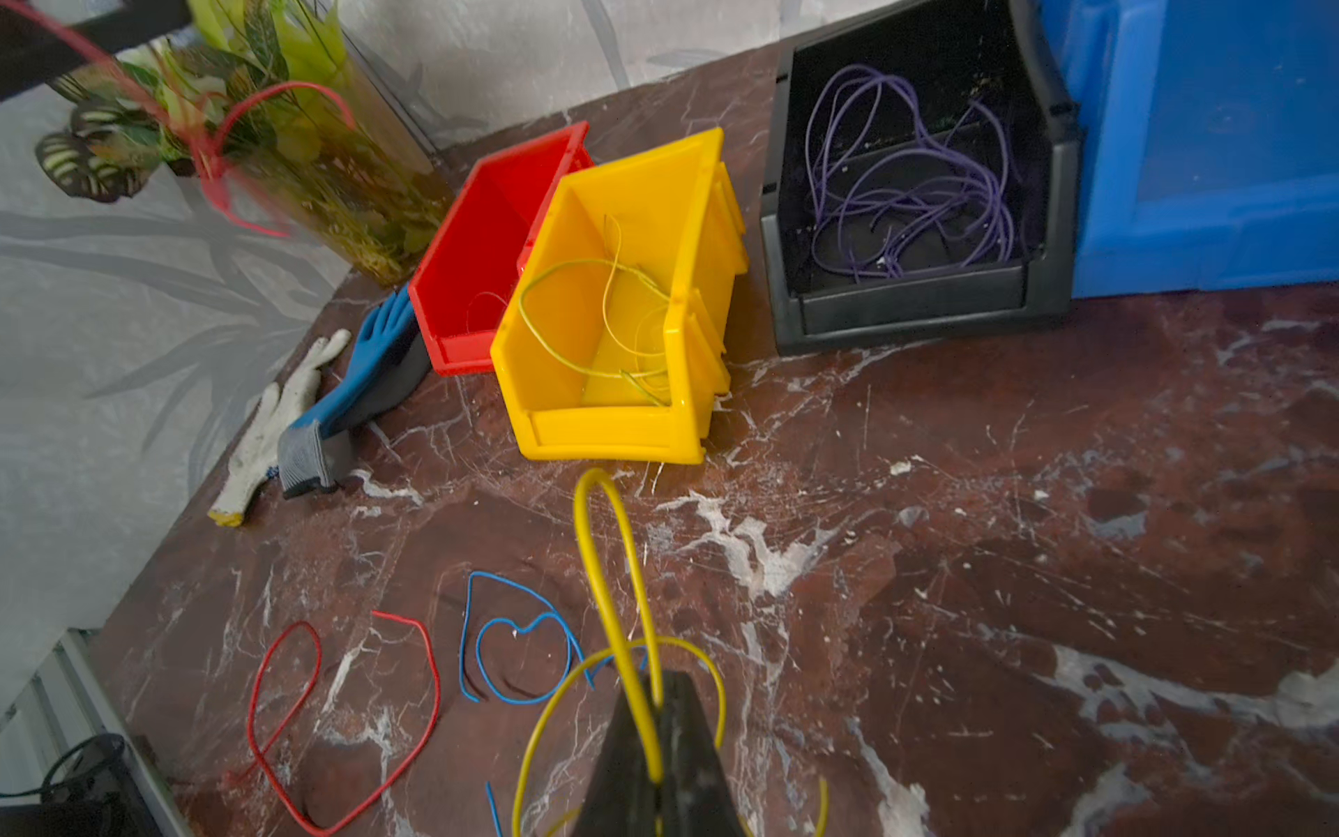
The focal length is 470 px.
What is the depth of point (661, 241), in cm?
34.9
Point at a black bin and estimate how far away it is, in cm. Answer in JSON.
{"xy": [969, 50], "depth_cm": 26.6}
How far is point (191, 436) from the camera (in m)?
0.583
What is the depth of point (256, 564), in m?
0.416
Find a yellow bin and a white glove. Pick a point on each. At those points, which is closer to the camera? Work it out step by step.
Yellow bin: at (648, 207), depth ~ 32.5 cm
White glove: at (253, 460), depth ~ 48.5 cm
Depths: 32.5 < 48.5
Closer to the camera: yellow bin
